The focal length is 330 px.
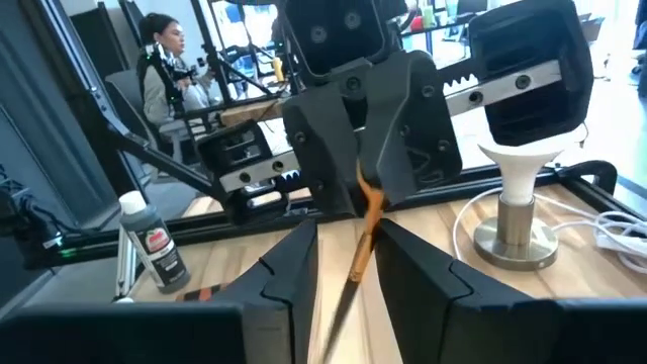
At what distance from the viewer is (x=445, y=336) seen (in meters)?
0.064

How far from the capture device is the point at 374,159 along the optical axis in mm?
93

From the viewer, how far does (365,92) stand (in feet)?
0.482

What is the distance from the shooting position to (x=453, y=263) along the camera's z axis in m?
0.074

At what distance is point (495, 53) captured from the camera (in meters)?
0.149

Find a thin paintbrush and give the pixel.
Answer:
[361, 235]

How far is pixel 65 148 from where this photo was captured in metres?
2.579

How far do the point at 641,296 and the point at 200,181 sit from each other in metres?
0.591

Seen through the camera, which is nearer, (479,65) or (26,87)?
(479,65)

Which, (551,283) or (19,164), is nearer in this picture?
(551,283)

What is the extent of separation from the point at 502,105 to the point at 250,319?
0.537ft

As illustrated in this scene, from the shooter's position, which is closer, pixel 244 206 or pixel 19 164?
pixel 244 206

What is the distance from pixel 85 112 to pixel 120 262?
0.244 metres

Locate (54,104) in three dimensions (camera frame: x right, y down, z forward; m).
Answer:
(-2.068, -0.571, 2.515)

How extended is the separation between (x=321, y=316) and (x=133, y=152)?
1.286 ft

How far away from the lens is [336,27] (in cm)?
16.0

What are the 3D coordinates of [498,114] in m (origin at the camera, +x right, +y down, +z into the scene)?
(0.087, -0.031, 0.160)

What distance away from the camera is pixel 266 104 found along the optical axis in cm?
153.6
